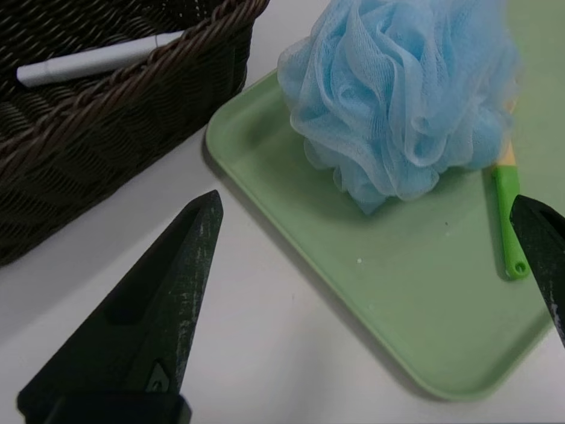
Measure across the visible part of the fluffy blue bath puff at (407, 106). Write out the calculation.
Physical span ≈ 12.6 cm
Opposite edges: (289, 106), (506, 106)
Span in the image = 506 - 289 = 217 px
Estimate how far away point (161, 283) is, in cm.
8.3
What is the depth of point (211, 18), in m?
0.215
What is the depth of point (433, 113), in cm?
19.4
